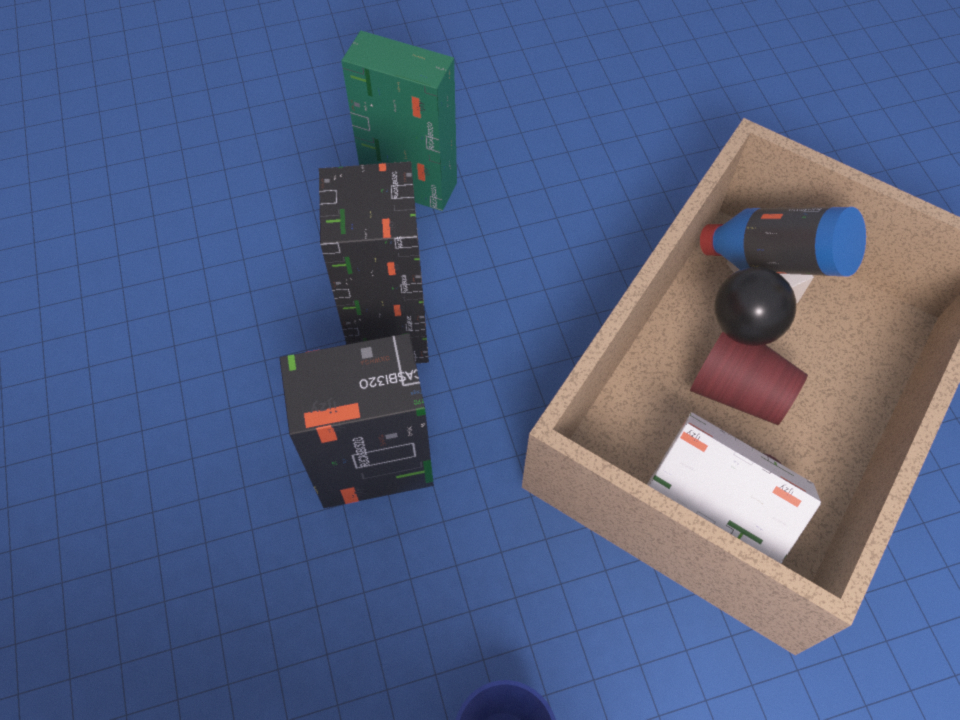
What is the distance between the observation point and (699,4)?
1.069 m

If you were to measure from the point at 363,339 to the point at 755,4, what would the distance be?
25.97 inches

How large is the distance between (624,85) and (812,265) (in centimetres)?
36.4

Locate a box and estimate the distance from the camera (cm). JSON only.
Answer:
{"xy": [404, 111], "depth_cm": 81.0}

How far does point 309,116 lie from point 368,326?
0.333m

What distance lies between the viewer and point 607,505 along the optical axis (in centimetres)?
70.0

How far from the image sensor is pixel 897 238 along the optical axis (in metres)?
0.817

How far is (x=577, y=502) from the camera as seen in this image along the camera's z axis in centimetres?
73.3

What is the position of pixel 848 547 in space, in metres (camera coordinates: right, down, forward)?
(0.284, 0.145, 0.686)

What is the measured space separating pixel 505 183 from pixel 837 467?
43.2 cm

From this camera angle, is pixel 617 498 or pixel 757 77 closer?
pixel 617 498

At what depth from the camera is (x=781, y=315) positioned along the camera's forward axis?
0.721 metres

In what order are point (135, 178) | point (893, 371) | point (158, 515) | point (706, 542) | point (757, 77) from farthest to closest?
1. point (757, 77)
2. point (135, 178)
3. point (893, 371)
4. point (158, 515)
5. point (706, 542)

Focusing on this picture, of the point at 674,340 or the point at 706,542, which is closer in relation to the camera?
the point at 706,542

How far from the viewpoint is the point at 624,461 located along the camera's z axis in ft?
2.600

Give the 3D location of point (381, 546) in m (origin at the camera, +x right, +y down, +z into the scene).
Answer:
(-0.084, 0.159, 0.758)

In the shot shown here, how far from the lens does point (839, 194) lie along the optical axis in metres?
0.815

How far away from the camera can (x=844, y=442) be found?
0.803 m
